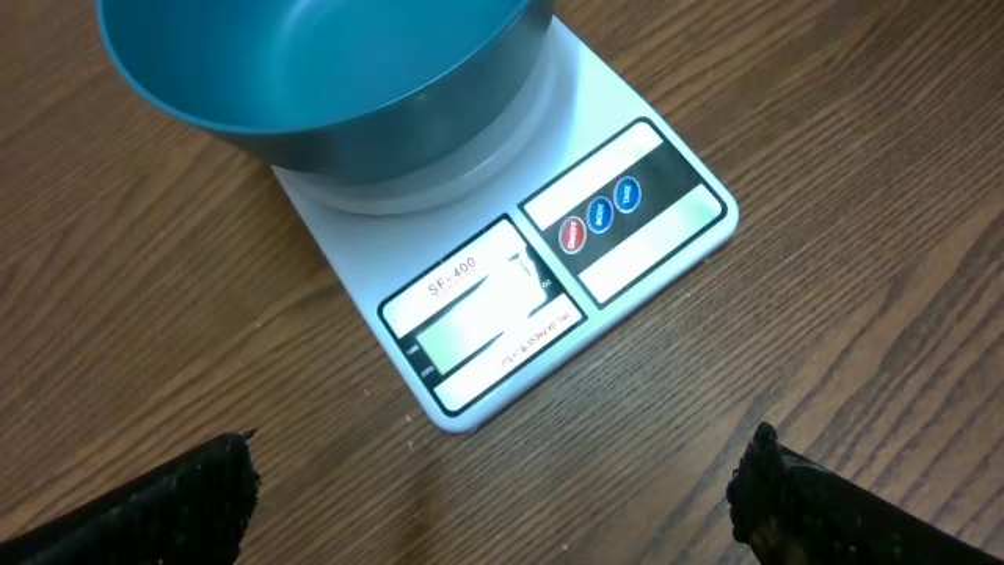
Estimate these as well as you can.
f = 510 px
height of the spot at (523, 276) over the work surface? Approx. 1.8 cm.
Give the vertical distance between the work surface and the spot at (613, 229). Approx. 1.8 cm.
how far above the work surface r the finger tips Approx. 11.4 cm.
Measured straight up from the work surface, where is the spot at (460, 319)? Approx. 1.8 cm.
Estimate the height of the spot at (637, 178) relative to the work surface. Approx. 1.9 cm.
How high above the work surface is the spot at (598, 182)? Approx. 2.0 cm.
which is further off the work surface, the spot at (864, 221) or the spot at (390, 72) The spot at (390, 72).
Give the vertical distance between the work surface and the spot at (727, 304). Approx. 0.0 cm.
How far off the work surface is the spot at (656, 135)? Approx. 2.1 cm.
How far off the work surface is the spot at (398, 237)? Approx. 2.2 cm.
